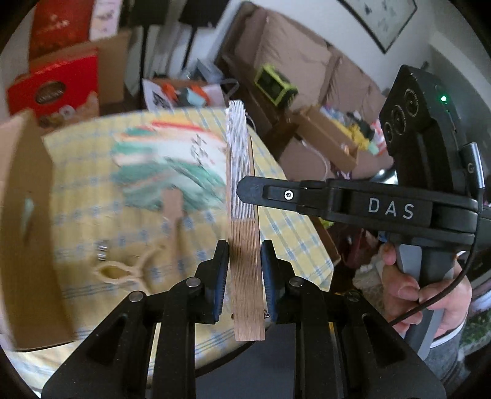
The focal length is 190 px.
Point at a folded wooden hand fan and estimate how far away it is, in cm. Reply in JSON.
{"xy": [244, 215], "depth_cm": 12.7}
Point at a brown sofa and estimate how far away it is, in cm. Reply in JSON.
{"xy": [307, 61], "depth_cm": 76.8}
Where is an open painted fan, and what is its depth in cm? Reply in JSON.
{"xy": [172, 163], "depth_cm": 26.9}
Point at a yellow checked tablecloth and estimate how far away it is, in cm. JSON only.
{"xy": [285, 245], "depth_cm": 27.1}
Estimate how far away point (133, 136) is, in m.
0.266
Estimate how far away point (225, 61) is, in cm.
84.3
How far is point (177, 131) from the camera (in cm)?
30.6
